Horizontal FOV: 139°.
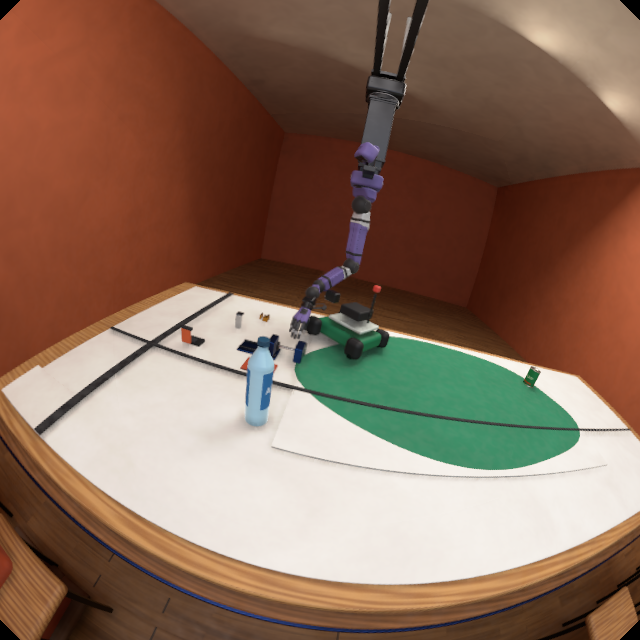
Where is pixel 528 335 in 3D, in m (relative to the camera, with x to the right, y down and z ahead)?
(4.251, 0.316, 4.213)

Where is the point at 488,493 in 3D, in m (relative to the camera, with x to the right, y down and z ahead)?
(0.550, 0.566, 0.607)

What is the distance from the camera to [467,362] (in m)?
1.532

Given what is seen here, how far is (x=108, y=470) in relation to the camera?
1.481 ft

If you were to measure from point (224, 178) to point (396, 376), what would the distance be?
15.559 feet

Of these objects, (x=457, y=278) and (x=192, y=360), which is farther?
(x=457, y=278)

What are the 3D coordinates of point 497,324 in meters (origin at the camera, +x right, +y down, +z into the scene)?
(4.367, 0.111, 5.491)

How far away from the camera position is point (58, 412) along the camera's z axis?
50.9 cm

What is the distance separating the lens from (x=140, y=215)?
255.1 centimetres

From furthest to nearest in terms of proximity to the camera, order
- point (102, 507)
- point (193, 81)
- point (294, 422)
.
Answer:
point (193, 81)
point (294, 422)
point (102, 507)

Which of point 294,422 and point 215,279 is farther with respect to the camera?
point 215,279

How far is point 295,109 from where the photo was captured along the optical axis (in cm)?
455.7

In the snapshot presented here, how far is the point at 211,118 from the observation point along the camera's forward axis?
309.8 centimetres

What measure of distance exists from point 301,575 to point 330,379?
791 millimetres

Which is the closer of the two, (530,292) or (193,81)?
(193,81)

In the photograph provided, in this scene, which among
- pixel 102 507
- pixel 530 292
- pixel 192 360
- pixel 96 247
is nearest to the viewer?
pixel 102 507

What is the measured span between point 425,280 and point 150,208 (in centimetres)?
704.7

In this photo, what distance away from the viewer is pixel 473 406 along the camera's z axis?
1066 millimetres

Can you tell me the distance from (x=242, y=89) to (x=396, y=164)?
15.031ft

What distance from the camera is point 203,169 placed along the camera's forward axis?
3512 millimetres

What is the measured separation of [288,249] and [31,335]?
6.810m

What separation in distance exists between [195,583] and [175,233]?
4068 millimetres

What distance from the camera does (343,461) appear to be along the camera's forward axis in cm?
70.1
